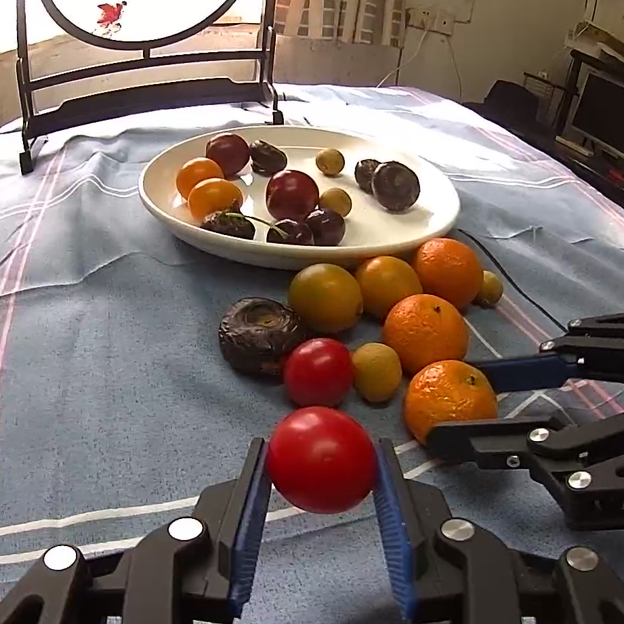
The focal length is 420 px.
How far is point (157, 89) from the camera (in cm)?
46.6
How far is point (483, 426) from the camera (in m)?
0.148
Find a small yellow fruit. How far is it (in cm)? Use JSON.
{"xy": [379, 372], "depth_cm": 18.9}
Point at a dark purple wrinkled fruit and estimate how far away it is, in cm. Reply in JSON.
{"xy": [393, 180], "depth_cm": 32.2}
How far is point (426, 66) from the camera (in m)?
1.208
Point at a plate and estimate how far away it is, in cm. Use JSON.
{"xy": [375, 232], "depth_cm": 30.7}
